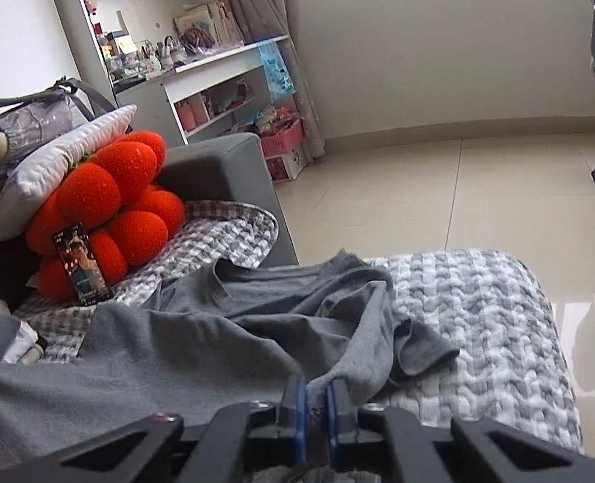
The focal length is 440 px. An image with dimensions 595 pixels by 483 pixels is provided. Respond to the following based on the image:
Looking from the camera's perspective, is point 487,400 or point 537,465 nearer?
point 537,465

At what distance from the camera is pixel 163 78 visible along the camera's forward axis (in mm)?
1359

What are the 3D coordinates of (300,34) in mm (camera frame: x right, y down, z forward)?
(9, -1110, 2142)

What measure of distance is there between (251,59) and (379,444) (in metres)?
1.961

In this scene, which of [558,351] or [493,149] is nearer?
[558,351]

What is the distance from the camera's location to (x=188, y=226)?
3.112ft

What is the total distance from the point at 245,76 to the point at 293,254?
126.5 centimetres

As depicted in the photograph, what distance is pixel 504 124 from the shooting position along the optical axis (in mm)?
1991

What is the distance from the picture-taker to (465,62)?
1921 millimetres

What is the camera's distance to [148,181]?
33.66 inches

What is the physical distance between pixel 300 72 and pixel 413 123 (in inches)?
25.69

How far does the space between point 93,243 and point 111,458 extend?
800mm

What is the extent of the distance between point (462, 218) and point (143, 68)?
1370mm

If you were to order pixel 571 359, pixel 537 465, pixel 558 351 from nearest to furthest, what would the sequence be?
pixel 537 465
pixel 558 351
pixel 571 359

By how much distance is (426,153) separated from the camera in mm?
2044

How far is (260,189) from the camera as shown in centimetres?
104.2

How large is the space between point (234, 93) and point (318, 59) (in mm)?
495

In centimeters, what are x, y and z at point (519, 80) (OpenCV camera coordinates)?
(108.9, -82.5, 185.7)

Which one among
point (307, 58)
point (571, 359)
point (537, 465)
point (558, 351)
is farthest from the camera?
point (307, 58)

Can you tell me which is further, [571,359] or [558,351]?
[571,359]

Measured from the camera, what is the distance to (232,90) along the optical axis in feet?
6.840

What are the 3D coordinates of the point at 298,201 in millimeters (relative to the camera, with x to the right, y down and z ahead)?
(3, -180, 1962)

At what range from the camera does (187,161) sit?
0.958m
